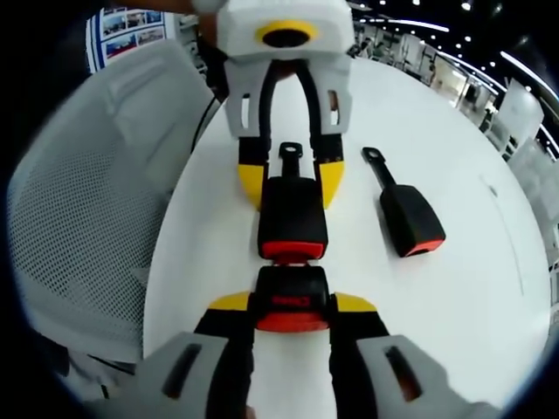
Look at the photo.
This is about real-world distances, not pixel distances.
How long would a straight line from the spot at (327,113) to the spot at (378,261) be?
12.8 cm
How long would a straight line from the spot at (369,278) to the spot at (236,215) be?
13.0 cm
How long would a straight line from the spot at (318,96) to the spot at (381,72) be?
107.4 cm
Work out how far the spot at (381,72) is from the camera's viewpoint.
70.8 cm
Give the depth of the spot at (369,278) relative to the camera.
13.7 cm
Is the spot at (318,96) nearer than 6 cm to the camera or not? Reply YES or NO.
NO
